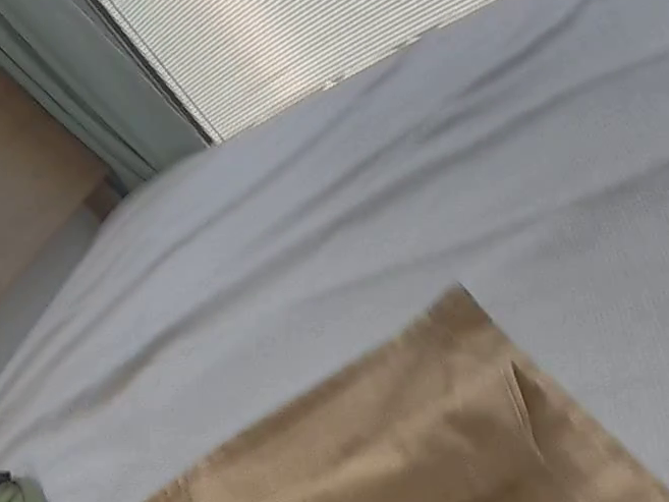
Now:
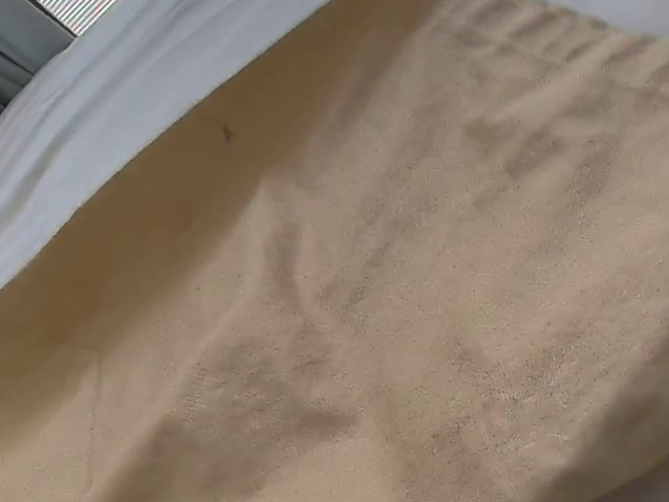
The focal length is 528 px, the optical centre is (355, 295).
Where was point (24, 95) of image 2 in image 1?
[140, 199]
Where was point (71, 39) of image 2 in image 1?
[204, 145]
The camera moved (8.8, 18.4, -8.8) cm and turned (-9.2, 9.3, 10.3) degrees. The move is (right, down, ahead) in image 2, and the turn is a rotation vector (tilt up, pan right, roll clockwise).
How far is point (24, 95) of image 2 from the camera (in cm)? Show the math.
Match in image 1: (140, 199)
Lens distortion: too large to triangulate
Depth by eye: about 107.7 cm
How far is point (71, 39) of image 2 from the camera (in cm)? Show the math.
Match in image 1: (204, 145)
Lens distortion: too large to triangulate
Depth by eye: about 113.4 cm
